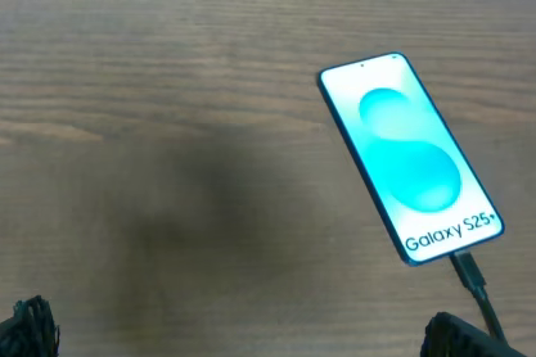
Input: Can you tell how far the phone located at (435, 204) is from the camera?
Output: Approximately 28.2 centimeters
Input: The phone, left of the hand or right of it?
Output: Right
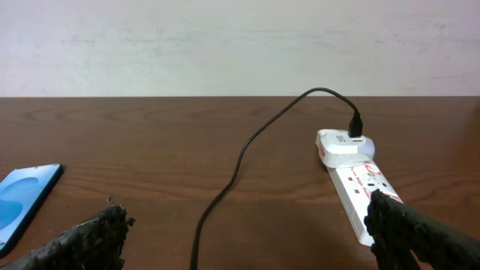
Input: Can you tell how far the black plug is from the camera?
Output: Approximately 33.0 centimeters
Input: The phone, left of the hand or right of it?
Output: Left
